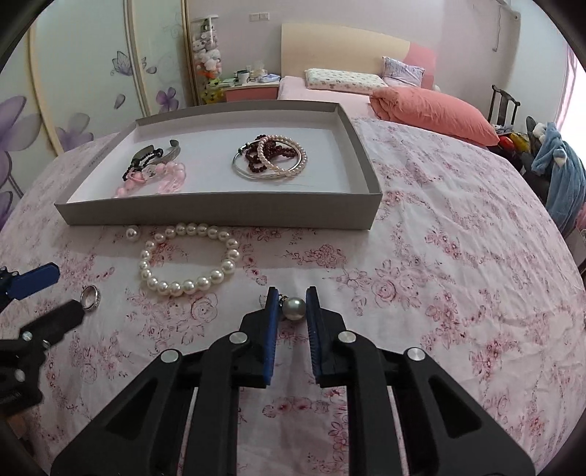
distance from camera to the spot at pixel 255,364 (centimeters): 6.8
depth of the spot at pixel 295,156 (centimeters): 22.6
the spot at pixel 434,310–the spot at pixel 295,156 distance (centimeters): 19.1
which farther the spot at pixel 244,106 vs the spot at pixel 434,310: spot at pixel 244,106
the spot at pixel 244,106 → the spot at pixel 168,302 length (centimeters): 27.1
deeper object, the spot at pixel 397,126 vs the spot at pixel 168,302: spot at pixel 397,126
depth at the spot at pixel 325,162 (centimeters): 22.2
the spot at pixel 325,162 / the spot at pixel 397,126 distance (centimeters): 19.8
